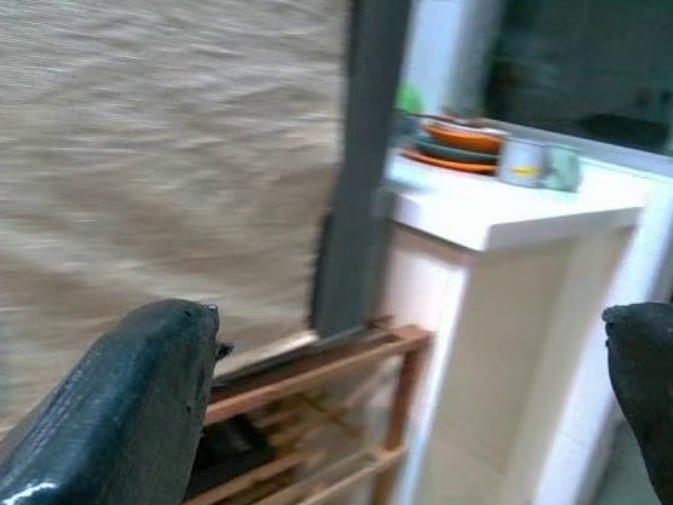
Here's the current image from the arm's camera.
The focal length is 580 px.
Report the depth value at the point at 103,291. Approximately 41.5 centimetres.
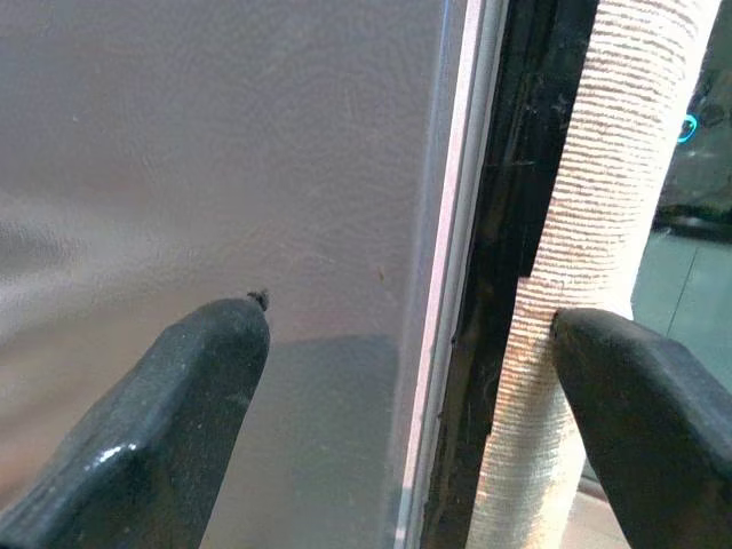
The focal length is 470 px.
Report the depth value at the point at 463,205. Approximately 9.4 centimetres.
